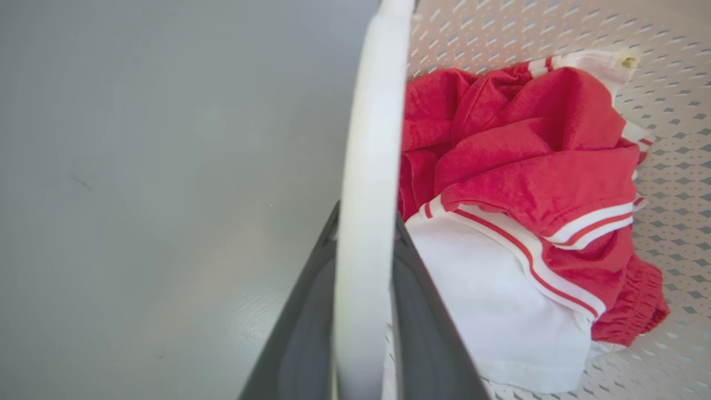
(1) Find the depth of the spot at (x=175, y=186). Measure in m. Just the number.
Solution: 0.264
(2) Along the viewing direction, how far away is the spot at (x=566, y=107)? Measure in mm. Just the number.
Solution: 153
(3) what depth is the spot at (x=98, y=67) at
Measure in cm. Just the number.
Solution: 24.9
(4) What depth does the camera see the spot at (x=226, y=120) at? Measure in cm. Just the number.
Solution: 27.0
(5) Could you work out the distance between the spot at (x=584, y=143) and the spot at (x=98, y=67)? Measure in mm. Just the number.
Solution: 401
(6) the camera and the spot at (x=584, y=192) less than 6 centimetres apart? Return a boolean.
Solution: false
